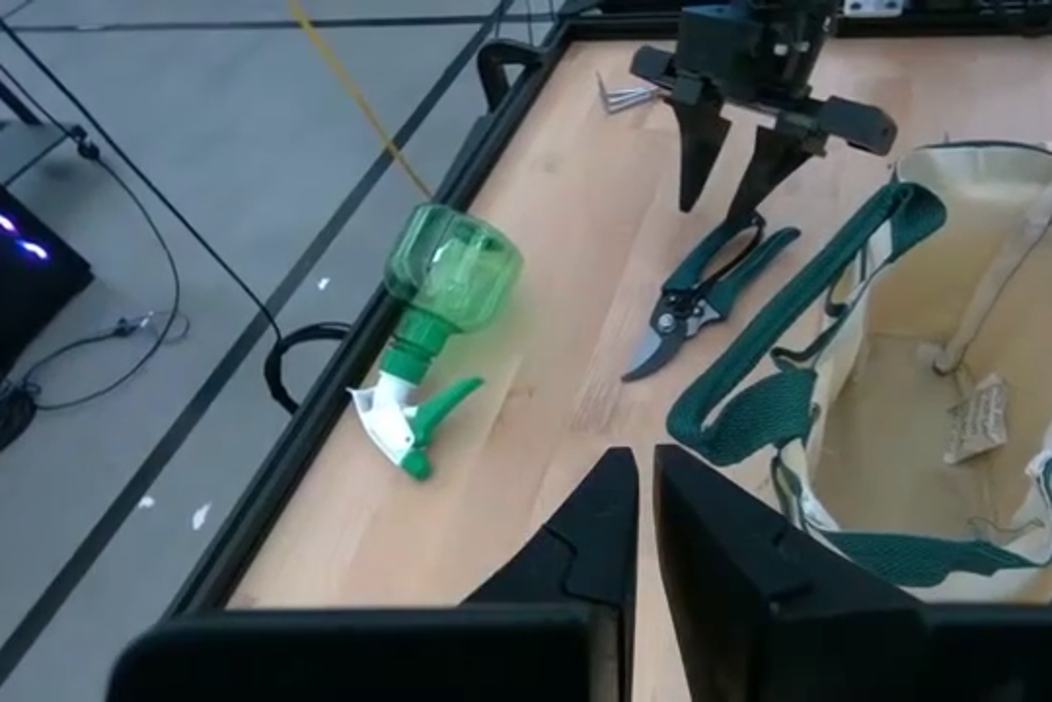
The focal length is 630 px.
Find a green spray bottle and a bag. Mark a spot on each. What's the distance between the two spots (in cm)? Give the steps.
Green spray bottle: pixel (452, 264), depth ≈ 41.7 cm
Bag: pixel (938, 418), depth ≈ 35.5 cm
Gap across the image ≈ 30.2 cm
Depth gap = 41.7 - 35.5 = 6.2 cm
Total distance = √(gap across the image² + depth gap²) = √(30.2² + 6.2²) = 30.8 cm
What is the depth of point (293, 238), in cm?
201.7
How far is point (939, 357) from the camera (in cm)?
36.9
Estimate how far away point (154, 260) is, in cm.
209.1
